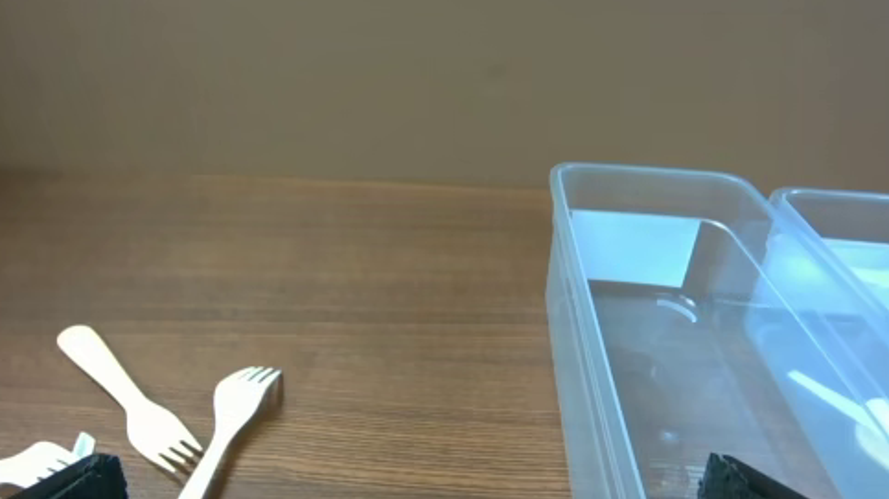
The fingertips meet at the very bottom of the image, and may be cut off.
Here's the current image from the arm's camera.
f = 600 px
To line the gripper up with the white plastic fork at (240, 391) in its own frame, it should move 9.8 centimetres to the left and 13.4 centimetres down.
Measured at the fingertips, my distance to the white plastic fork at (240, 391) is 25.9 centimetres.
